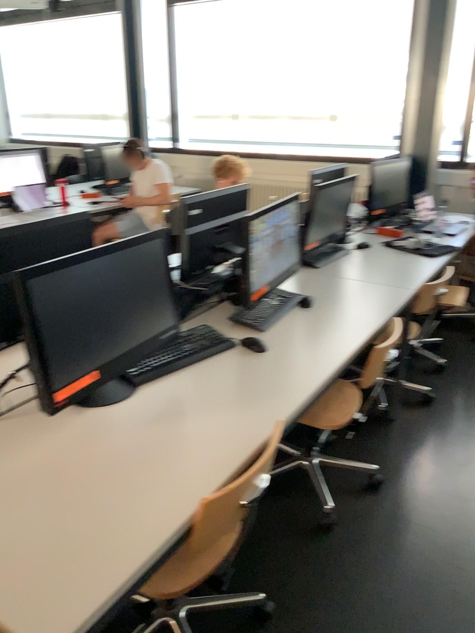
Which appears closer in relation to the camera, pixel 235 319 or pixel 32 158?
pixel 235 319

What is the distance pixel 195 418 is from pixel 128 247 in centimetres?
54

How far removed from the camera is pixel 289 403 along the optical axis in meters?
1.59

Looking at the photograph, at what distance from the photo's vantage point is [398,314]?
2277 mm

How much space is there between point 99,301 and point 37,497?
1.72ft

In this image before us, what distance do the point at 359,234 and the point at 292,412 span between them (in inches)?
88.6

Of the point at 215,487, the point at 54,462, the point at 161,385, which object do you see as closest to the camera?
the point at 215,487

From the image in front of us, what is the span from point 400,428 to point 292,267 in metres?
1.05

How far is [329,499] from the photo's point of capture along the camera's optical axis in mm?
2146

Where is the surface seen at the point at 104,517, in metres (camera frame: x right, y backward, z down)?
(-0.29, -1.14, 0.45)

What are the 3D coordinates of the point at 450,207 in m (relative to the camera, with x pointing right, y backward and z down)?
(1.82, -4.50, -0.87)

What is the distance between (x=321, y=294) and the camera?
2.50m

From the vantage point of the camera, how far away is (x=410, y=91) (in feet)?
14.4

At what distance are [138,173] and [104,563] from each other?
4252 millimetres

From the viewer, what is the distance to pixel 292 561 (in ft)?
6.28

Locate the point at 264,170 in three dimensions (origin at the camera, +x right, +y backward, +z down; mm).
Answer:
(177, -3301, -871)

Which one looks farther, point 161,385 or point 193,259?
point 193,259

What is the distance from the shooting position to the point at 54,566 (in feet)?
3.34

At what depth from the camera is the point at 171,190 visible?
16.4ft

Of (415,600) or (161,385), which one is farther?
(415,600)

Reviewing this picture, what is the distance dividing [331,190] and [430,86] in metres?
2.16

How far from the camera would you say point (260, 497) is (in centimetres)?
158

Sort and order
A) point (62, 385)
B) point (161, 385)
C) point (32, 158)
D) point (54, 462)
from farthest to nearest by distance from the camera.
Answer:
point (32, 158) → point (161, 385) → point (62, 385) → point (54, 462)
